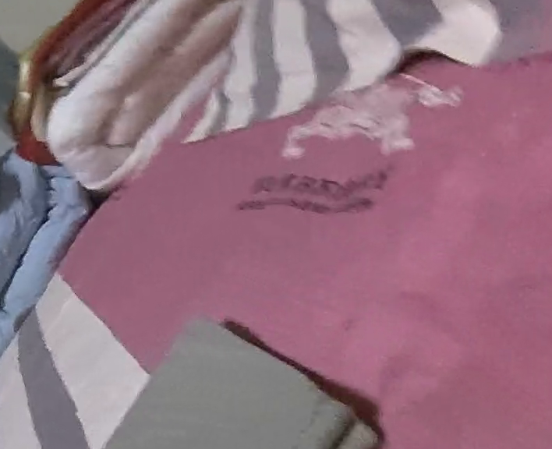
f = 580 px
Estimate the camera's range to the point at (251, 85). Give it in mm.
592 mm
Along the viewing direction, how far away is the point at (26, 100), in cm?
85.9 cm
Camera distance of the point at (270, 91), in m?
0.560 m
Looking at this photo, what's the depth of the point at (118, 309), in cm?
49.3 cm
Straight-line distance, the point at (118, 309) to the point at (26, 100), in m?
0.526 m
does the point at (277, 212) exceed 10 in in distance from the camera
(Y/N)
Y
